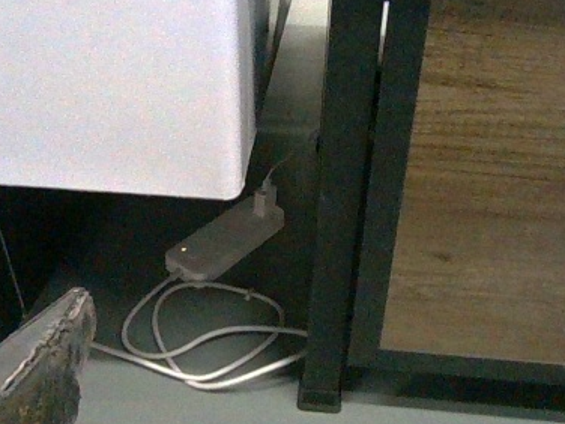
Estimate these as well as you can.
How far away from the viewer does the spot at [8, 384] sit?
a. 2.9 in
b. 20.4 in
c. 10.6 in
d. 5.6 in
a
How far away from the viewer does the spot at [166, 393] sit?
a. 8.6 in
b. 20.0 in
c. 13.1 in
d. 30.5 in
d
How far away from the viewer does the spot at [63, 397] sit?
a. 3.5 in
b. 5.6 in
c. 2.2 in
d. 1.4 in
a
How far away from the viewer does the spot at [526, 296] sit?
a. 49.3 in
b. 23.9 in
b
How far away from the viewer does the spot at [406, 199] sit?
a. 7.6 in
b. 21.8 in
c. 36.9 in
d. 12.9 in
b
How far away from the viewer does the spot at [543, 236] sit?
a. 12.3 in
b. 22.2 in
b
